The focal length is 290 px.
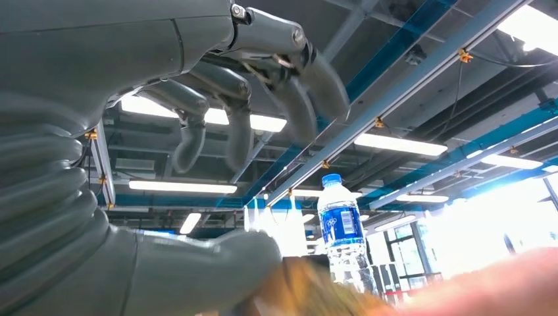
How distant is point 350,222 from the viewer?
430 millimetres
